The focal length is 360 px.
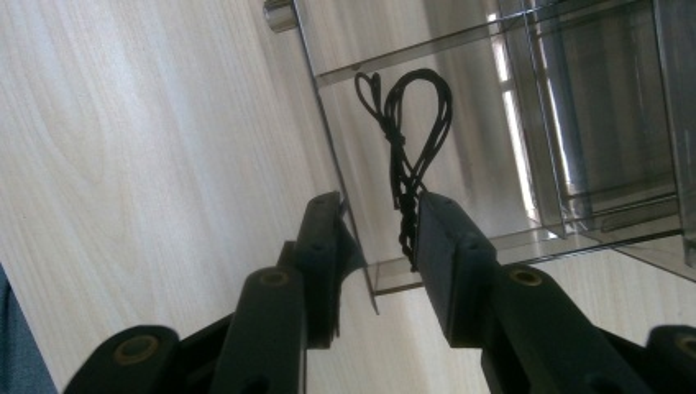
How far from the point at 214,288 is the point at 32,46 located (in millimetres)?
137

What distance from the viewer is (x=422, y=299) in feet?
0.58

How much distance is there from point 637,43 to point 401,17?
0.339ft

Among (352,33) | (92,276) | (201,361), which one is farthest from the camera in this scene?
(92,276)

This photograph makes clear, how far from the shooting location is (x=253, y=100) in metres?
0.16

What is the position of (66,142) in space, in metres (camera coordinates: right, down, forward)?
(-0.132, -0.026, 0.166)

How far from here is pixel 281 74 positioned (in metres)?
0.16

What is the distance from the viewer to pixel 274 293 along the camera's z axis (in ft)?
0.22

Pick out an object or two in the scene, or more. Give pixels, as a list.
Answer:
- thin black looped cord (411,115)

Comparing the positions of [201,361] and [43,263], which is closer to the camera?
[201,361]

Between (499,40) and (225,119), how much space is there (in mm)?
127

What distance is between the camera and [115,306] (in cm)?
17.9

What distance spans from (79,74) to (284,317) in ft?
0.55

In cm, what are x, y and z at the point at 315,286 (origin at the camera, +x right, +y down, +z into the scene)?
(-0.7, 1.9, 7.5)

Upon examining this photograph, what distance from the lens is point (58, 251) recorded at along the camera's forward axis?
175mm

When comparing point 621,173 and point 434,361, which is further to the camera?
point 434,361

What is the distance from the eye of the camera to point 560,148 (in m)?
0.16

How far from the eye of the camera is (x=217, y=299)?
178 millimetres
